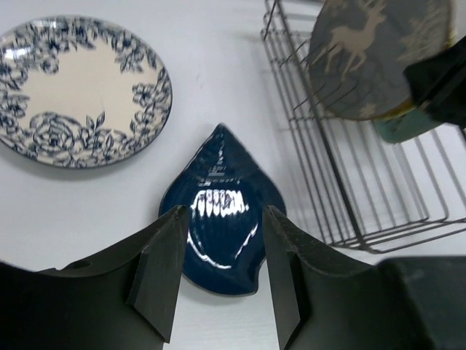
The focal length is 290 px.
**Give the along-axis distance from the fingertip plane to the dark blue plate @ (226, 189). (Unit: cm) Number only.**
13.1

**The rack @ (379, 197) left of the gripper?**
no

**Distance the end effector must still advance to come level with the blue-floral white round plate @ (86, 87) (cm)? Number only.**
24.0

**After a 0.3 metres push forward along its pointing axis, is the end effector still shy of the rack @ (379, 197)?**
no

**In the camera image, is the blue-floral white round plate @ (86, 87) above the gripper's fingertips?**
yes

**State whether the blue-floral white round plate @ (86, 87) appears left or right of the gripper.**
left

